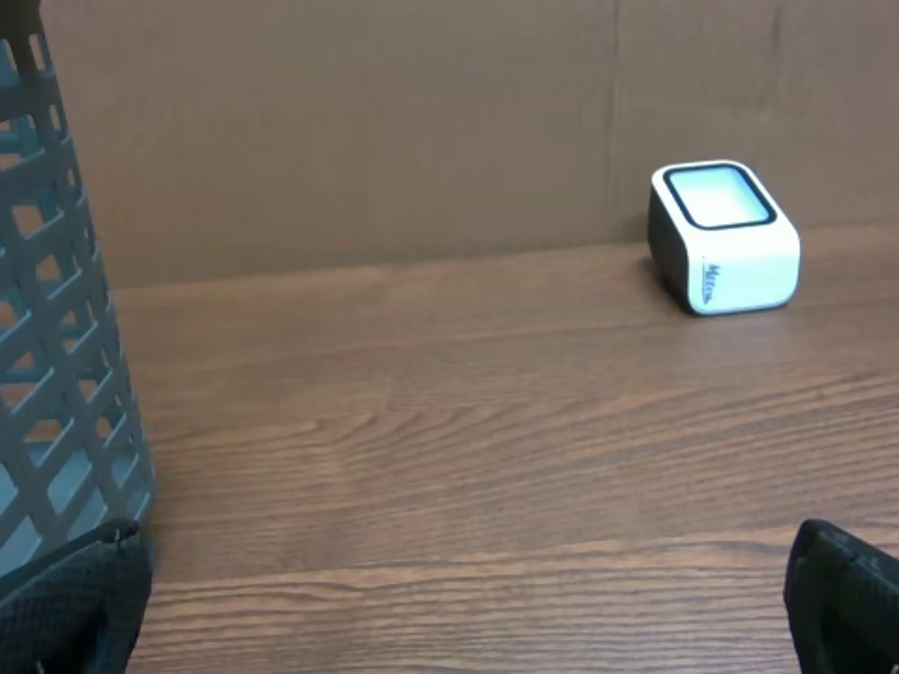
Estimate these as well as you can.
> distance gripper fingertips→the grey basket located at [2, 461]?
17.4 centimeters
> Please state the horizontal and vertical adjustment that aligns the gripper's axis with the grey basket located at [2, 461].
14.4 centimeters left; 4.8 centimeters down
